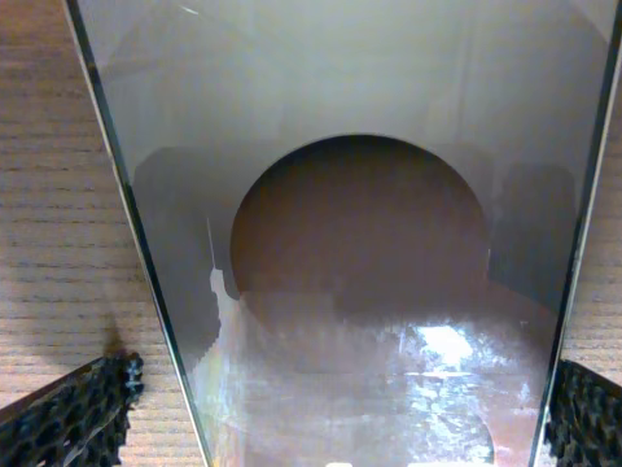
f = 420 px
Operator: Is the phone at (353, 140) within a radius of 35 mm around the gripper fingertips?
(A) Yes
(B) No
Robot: B
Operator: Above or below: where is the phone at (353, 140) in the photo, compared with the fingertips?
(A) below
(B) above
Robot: B
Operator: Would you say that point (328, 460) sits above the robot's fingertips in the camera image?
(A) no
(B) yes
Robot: A
